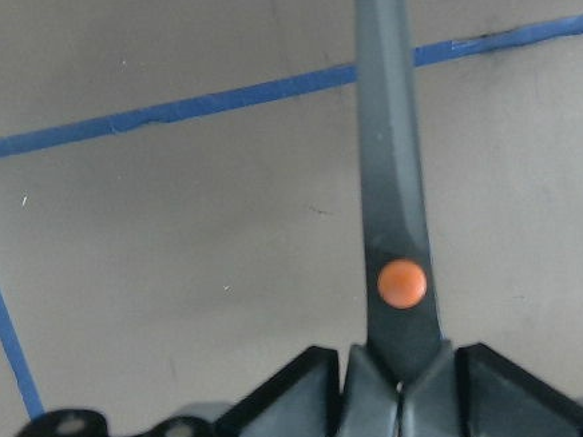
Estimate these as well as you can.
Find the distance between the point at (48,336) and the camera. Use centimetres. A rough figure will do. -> 36 centimetres.
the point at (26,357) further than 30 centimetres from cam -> Yep.
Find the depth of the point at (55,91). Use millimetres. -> 327 millimetres.
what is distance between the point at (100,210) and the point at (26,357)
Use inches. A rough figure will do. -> 4 inches.
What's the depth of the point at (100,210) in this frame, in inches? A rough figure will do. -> 13 inches.
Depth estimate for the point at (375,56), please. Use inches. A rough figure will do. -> 5 inches.
